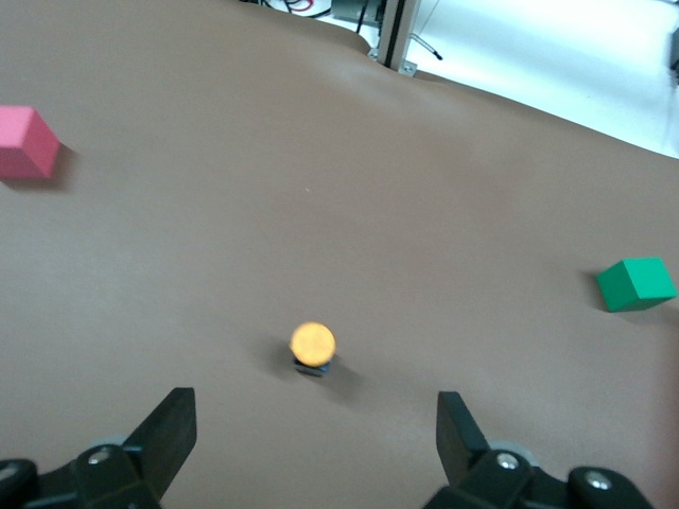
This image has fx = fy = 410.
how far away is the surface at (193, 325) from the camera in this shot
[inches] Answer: roughly 17.4 in
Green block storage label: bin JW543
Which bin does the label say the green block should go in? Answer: JW543
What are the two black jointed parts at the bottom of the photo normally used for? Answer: gripping and picking things up
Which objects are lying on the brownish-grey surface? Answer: a pink block, a green block and a small yellow-topped object
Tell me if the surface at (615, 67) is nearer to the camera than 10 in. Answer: nope
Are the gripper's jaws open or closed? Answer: open
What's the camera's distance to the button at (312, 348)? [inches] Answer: roughly 14.4 in
